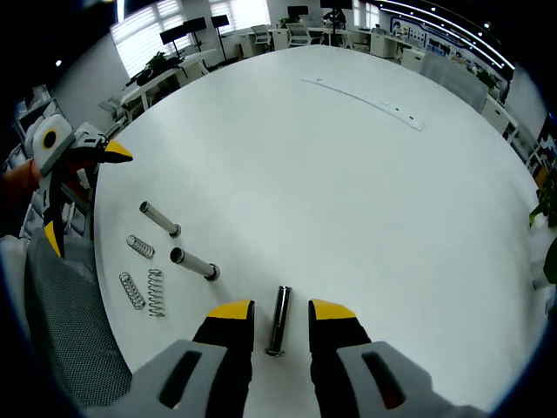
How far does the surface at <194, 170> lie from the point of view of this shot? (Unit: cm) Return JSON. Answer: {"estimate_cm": 23.8}
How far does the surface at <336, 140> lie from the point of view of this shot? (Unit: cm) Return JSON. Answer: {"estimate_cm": 23.4}
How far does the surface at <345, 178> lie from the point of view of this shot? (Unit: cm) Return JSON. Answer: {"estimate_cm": 19.9}
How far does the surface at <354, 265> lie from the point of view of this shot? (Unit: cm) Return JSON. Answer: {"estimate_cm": 15.3}
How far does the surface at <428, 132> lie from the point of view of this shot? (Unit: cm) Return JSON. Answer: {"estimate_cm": 23.5}
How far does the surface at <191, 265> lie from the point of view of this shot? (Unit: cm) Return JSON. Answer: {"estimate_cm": 12.2}
